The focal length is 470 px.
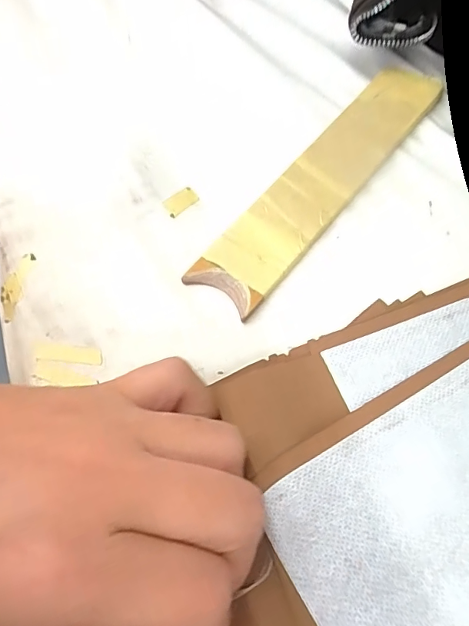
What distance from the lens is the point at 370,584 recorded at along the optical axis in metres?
0.140

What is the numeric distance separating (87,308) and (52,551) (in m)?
0.110

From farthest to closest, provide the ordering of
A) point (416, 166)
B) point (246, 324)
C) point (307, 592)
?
point (416, 166)
point (246, 324)
point (307, 592)

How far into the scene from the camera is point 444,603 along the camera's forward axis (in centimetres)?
14.0

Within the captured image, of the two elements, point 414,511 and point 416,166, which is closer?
point 414,511

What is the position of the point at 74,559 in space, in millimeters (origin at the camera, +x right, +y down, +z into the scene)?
(-37, 57, 109)

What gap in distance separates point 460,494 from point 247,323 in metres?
0.098

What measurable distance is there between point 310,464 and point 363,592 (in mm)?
39

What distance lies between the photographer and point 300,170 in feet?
0.754

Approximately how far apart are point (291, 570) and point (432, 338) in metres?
0.102

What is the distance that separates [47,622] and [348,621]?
81mm

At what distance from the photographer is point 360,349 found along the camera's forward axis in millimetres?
186

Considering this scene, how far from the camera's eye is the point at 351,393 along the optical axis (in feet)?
0.576

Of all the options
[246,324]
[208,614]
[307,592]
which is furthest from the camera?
[246,324]

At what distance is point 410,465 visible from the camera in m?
0.162

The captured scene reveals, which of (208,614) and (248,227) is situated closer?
(208,614)

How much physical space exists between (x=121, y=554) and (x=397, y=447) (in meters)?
0.099

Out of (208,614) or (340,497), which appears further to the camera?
(340,497)

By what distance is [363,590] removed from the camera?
13.9 cm

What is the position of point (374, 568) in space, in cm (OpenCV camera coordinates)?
(4.3, 7.7, 14.3)

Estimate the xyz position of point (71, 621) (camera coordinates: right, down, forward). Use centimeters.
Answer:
(-3.7, 7.0, 10.8)

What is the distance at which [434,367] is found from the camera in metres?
0.182

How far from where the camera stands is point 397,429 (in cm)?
16.9
